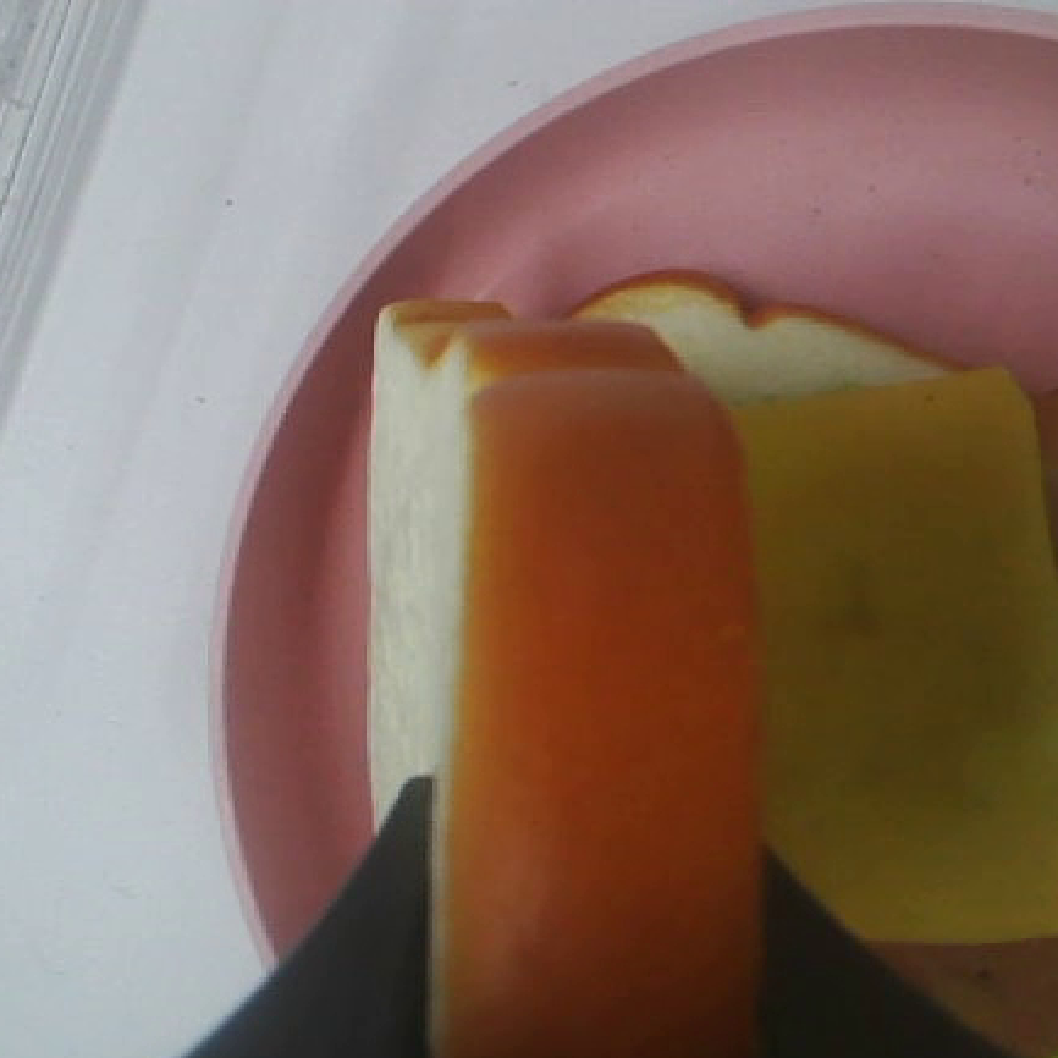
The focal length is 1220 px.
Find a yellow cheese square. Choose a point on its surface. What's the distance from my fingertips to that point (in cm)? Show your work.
Where the fingertips would meet: at (534, 858), depth ≈ 12.0 cm
Yellow cheese square: at (932, 807), depth ≈ 17.1 cm
Forward = object depth − fingertip depth = 17.1 − 12.0 = 5.1 cm
Right of the fingertips ≈ 5.5 cm
Down from the fingertips ≈ 0.6 cm
Straight-line distance = √(forward² + right² + down²) = √(5.1² + 5.5² + 0.6²) = 7.5 cm
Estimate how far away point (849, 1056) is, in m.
0.071
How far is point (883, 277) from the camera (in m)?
0.206
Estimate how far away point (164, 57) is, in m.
0.245
